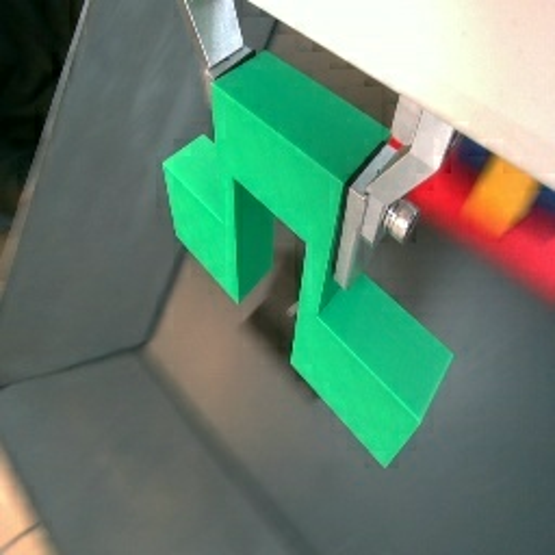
Q: In this picture, how far from the camera is point 428,81? Tell me briefly.
A: 2.6 in from the camera.
Q: Compare point 436,133 with point 83,61: which one is closer to the camera? Answer in a sentence.
A: Point 436,133 is closest.
Q: Guess how far point 139,53 is from the lens. Answer in a sentence.
A: It's 17.2 in away.
Q: What is the distance between point 230,120 and point 436,133, measured point to point? Answer in a sentence.
A: They're about 3.0 in apart.
Q: Which is farther from the spot the photo was taken from, point 230,120 or point 16,85? Tell me briefly.
A: Point 16,85.
Q: Under 10 in from the camera, point 230,415? Return a boolean.
A: false
